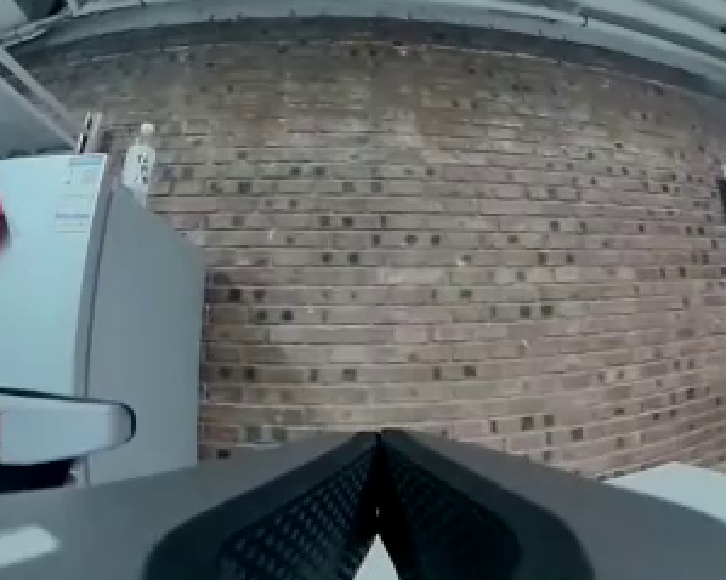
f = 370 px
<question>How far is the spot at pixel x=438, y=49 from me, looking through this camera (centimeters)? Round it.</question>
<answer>125 cm.</answer>
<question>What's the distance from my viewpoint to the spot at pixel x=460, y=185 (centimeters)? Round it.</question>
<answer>115 cm.</answer>
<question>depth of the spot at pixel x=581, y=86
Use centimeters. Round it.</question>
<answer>125 cm.</answer>
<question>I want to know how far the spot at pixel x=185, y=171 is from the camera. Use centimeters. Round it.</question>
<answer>113 cm.</answer>
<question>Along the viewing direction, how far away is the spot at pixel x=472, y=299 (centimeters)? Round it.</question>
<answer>110 cm.</answer>
